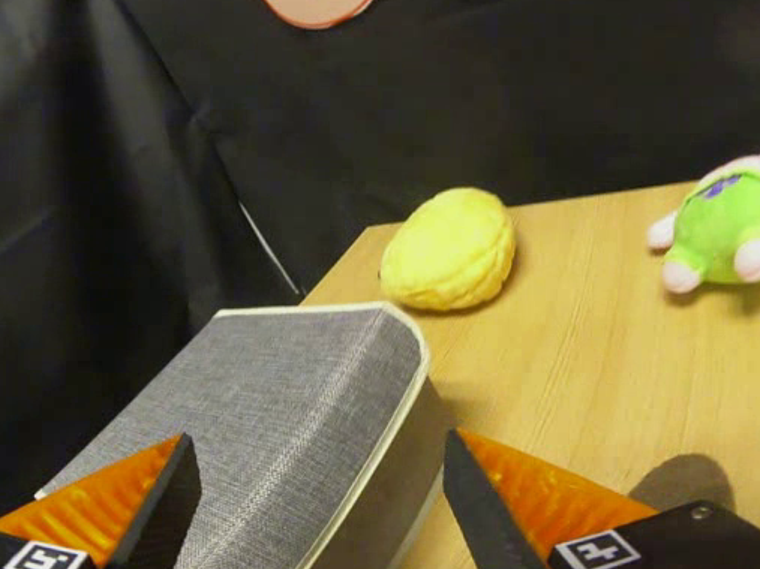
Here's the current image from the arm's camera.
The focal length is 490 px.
The yellow lumpy soft toy appears at a camera distance of 0.519 m.
The width of the yellow lumpy soft toy is 0.155 m.
The image puts the grey fabric storage box at a depth of 0.263 m.
A string stretched from the yellow lumpy soft toy at x=450, y=249 to the wooden table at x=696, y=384 would measure 0.303 m.
From where the picture was taken, the wooden table is about 0.297 m away.
